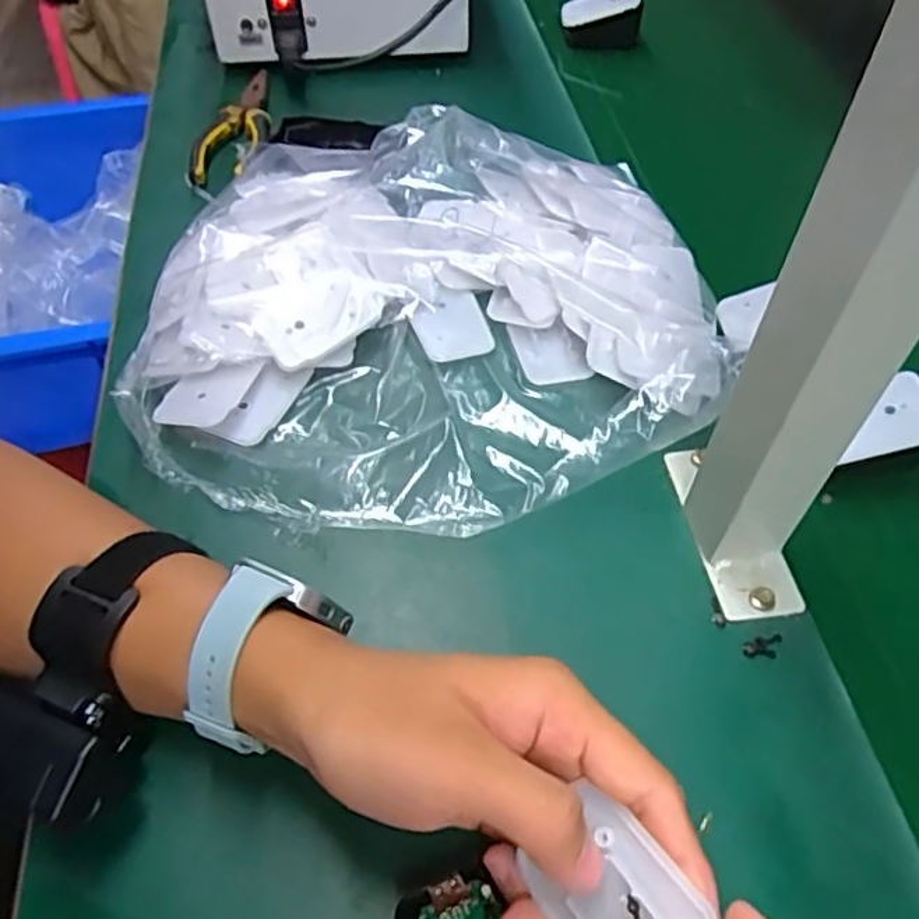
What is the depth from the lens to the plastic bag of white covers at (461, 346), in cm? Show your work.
Edge pixels: (124, 366), (738, 366)
True span parallel to the image plane ≈ 35.2 cm
Span in the image = 738 − 124 = 614 px
Focal length ≈ 780 px
Depth = focal length × true span / span in the image = 780 × 35.2 / 614 = 44.7 cm
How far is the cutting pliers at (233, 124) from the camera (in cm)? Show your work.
Edge pixels: (268, 85), (187, 179)
True span parallel to the image plane ≈ 9.6 cm
Span in the image = √((268 − 187)² + (179 − 85)²) = 124 px
Depth = focal length × true span / span in the image = 780 × 9.6 / 124 = 60.4 cm
